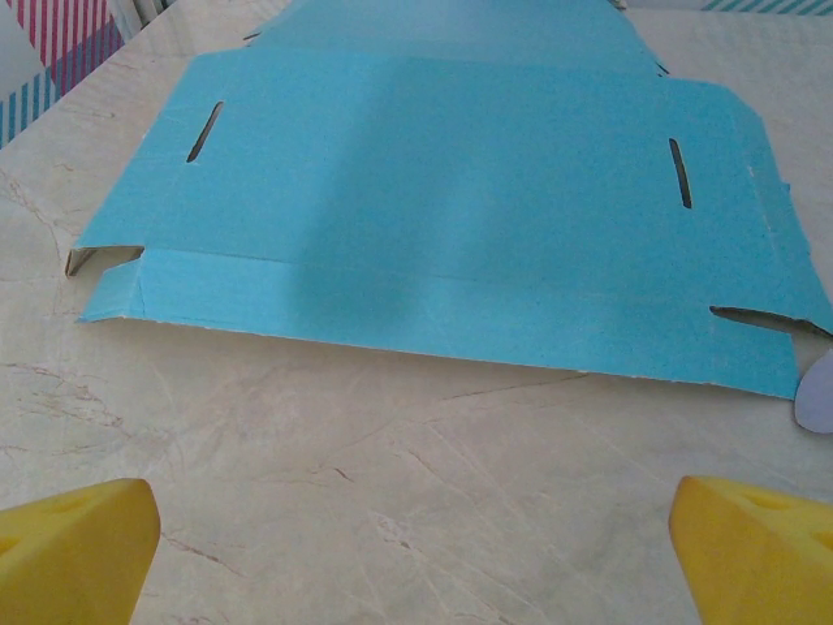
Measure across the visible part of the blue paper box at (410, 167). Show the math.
True span: about 27.0 cm
Edge pixels: (145, 138), (794, 210)
Span in pixels = sqrt((794 - 145)^2 + (210 - 138)^2) = 653 px
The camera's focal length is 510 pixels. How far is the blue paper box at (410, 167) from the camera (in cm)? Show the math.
Depth = focal length * true span / span in pixels = 510 * 27.0 / 653 = 21.1 cm
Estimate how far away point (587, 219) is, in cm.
18.7
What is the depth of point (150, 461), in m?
0.156
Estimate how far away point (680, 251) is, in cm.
18.0
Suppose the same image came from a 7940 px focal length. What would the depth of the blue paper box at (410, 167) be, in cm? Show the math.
Depth = focal length * true span / span in pixels = 7940 * 27.0 / 653 = 328.3 cm
